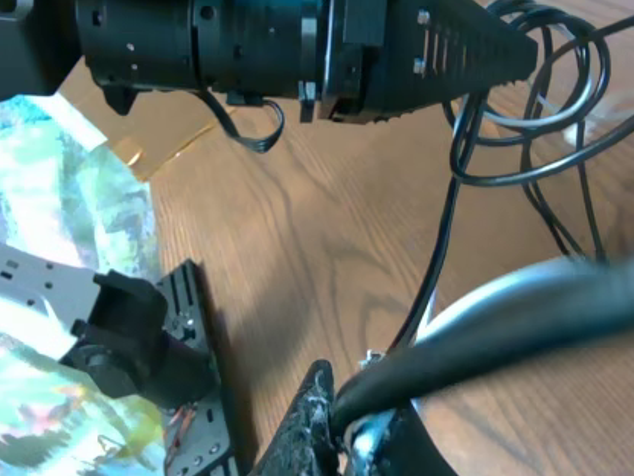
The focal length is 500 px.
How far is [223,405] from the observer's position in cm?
47.3

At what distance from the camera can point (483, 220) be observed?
47.1cm

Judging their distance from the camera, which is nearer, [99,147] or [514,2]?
[514,2]

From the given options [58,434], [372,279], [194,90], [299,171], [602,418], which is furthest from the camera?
[58,434]

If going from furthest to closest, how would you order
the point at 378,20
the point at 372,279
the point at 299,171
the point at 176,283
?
the point at 299,171, the point at 176,283, the point at 372,279, the point at 378,20

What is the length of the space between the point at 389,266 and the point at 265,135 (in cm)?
40.2

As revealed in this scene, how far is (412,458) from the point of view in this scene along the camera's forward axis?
61 mm

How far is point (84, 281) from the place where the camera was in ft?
1.35

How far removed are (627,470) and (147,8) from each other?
1.190 ft

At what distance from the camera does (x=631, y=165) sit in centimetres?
42.0

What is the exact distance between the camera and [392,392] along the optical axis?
0.255 feet

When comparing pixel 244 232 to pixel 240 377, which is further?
pixel 244 232

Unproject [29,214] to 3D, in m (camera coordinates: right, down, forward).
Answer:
(-0.535, -0.044, 0.939)

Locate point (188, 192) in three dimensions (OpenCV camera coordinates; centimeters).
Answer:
(-21.5, -7.6, 83.8)

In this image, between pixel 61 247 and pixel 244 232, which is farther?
pixel 61 247

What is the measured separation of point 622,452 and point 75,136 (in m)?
0.92

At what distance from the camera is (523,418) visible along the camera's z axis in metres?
0.35

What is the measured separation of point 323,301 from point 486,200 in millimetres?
195

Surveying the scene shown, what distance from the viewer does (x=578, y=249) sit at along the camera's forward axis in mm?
400

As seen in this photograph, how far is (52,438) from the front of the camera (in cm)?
125.3

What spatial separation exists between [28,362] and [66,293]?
2.909 feet

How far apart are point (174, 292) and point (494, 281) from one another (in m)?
0.40

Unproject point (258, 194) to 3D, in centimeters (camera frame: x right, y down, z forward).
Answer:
(-8.3, -6.3, 71.6)
